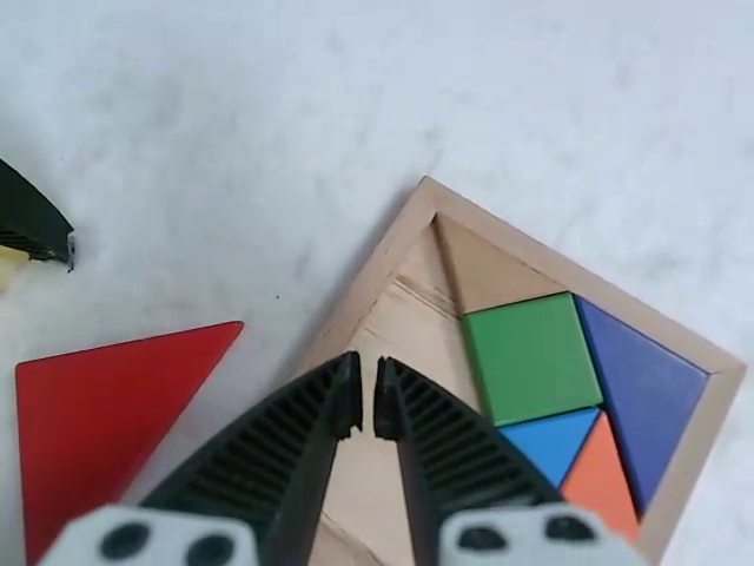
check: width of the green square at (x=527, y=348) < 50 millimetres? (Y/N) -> Y.
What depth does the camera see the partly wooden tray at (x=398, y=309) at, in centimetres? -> 16.7 centimetres.
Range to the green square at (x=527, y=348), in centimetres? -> 15.9 centimetres.
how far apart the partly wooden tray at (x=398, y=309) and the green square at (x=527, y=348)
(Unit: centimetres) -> 4.1 centimetres.
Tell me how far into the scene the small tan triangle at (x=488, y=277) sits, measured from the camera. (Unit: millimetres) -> 165 millimetres.
